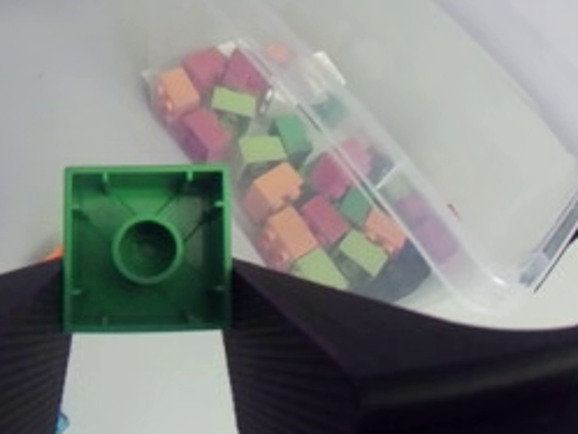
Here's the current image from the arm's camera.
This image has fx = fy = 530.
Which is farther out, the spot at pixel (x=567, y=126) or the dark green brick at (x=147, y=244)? The spot at pixel (x=567, y=126).
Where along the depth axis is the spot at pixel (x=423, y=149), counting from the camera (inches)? 15.3 inches.
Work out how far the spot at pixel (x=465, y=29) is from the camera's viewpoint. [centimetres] 32.3 centimetres.
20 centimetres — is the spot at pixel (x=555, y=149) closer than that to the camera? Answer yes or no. No.
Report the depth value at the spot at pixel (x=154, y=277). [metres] 0.088 metres.
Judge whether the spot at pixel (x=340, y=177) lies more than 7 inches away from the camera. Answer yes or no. Yes.
